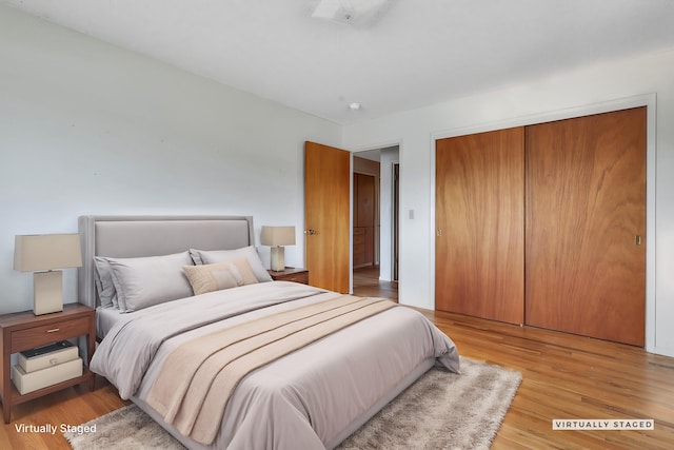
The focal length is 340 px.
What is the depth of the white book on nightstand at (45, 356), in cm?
214.6
